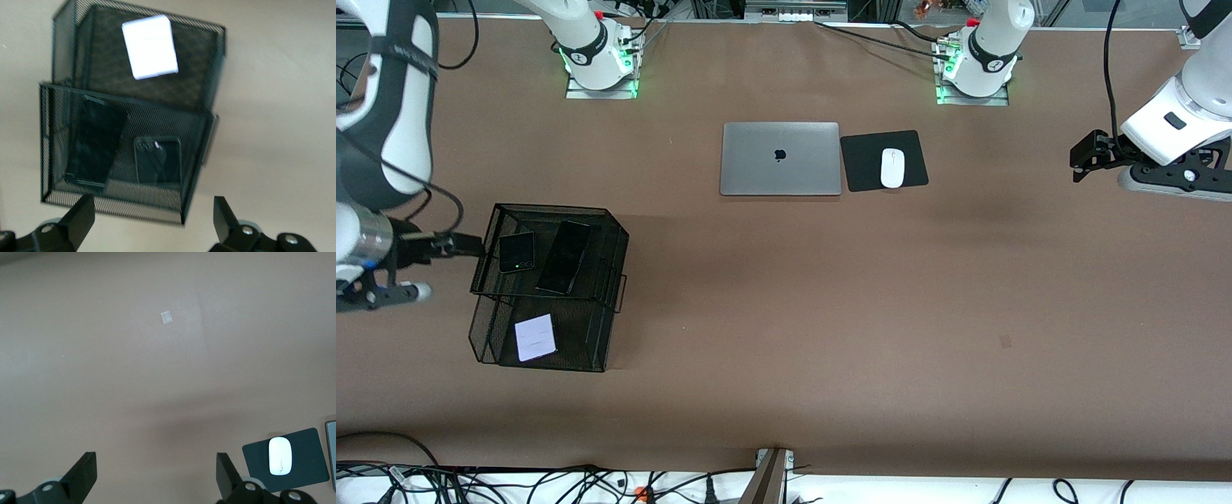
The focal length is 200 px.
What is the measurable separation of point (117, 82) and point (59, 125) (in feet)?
0.472

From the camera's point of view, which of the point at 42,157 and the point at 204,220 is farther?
the point at 204,220

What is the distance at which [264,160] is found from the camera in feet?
1.568

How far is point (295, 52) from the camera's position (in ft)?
1.328

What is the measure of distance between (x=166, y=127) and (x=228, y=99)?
0.144 metres

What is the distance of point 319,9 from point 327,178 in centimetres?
38.2

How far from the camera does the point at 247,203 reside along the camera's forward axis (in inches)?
20.27

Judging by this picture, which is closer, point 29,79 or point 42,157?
point 42,157

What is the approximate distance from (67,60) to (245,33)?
12.93 inches

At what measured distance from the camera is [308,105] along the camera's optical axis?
43.7cm

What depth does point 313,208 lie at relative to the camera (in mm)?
520

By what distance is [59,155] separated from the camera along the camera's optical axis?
35.9 cm

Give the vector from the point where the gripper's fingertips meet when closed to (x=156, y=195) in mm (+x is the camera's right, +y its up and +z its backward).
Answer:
(-15, -72, -228)

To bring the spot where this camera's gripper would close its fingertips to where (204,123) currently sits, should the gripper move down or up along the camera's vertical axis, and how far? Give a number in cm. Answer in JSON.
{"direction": "up", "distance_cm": 6.5}

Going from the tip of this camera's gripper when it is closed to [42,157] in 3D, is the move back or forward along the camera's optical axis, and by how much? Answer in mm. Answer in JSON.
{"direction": "forward", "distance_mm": 156}

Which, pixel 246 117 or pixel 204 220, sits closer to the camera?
pixel 246 117

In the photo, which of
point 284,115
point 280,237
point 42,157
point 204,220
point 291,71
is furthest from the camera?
point 204,220

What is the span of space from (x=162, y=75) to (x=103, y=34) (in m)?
0.140

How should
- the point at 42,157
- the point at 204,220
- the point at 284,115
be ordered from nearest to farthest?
the point at 42,157 → the point at 284,115 → the point at 204,220

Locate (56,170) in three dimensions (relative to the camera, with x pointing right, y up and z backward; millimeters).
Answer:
(-200, -78, -360)

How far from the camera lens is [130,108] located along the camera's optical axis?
415 millimetres

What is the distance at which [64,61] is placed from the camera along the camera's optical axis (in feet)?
1.029

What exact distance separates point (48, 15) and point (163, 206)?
41.8 centimetres

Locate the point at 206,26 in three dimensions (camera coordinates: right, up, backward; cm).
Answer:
(7.1, 19.3, -39.1)

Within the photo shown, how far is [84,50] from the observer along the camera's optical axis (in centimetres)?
39.0

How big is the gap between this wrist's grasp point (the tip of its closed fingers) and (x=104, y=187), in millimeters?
248

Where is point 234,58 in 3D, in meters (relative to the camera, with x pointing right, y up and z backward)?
(0.131, 0.138, -0.407)
